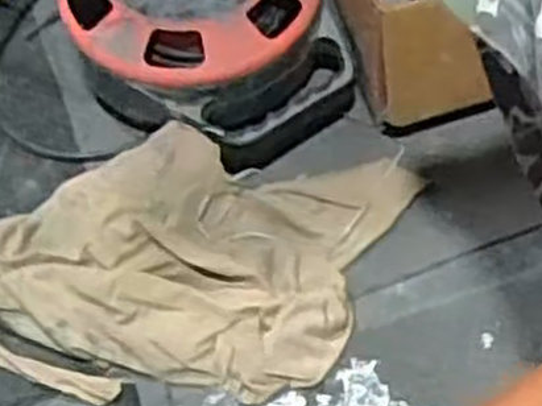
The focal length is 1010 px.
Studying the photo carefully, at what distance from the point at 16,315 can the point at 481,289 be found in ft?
1.111

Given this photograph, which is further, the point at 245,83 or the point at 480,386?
the point at 245,83

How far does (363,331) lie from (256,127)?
17.5 centimetres

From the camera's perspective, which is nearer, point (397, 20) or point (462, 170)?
point (397, 20)

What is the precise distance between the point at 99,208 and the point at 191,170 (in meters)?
0.072

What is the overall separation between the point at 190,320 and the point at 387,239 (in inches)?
6.27

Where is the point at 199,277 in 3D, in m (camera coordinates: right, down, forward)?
(-0.051, 0.054, 0.740)

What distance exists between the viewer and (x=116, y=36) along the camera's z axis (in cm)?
78.1

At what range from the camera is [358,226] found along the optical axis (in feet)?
2.487

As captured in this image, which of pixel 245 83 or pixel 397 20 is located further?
pixel 245 83

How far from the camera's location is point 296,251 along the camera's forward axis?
74.6cm

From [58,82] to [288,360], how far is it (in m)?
0.338

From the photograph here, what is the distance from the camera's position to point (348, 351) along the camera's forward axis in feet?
2.331

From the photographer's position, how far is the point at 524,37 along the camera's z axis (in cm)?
46.1

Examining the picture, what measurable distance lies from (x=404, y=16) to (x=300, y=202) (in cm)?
16.5

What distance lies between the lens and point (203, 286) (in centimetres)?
74.1

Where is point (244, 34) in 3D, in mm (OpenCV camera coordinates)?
(-19, -127, 777)

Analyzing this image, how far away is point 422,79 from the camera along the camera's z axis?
2.438ft

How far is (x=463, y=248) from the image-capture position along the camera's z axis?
75.6 centimetres

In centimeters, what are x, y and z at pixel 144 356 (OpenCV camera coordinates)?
(-9.0, 10.9, 72.4)

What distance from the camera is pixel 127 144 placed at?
0.844m
